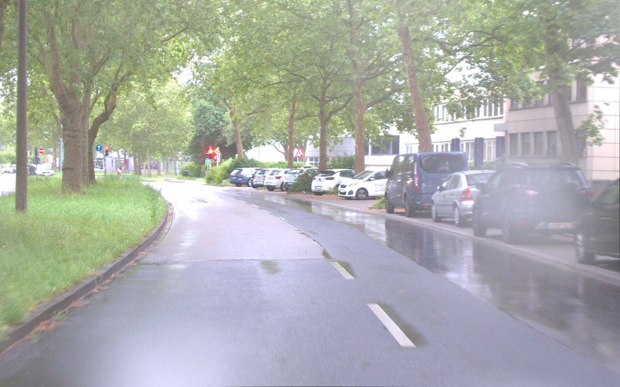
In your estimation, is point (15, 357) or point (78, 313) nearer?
point (15, 357)

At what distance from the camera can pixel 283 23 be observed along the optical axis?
5400cm

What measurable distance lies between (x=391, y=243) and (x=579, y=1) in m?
9.79

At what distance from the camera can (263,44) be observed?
55247mm

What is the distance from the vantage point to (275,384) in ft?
26.4

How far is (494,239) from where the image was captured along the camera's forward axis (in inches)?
928

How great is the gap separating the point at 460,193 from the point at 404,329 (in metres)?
18.7

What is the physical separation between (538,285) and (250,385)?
14336 millimetres

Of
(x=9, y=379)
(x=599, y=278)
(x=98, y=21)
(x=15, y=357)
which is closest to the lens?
(x=9, y=379)

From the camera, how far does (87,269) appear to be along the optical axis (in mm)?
14448

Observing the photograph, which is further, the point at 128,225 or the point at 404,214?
the point at 404,214

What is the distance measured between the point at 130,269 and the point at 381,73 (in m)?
46.0

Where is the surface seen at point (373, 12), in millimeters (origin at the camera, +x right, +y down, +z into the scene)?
(3031, -8156, 51087)

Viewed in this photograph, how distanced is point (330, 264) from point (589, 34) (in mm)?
11846

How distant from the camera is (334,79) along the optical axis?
65.0 m

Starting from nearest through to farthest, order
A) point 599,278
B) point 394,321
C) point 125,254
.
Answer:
point 394,321 < point 599,278 < point 125,254

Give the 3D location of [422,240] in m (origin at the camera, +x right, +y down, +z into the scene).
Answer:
(3.48, 1.53, 33.53)

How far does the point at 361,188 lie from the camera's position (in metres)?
52.3

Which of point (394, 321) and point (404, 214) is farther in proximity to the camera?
point (404, 214)

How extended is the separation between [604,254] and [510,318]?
5.92 metres

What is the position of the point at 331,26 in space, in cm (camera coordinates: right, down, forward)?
(113, -778, 5304)

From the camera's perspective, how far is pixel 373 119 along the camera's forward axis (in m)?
69.4

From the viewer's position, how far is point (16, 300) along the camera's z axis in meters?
10.4
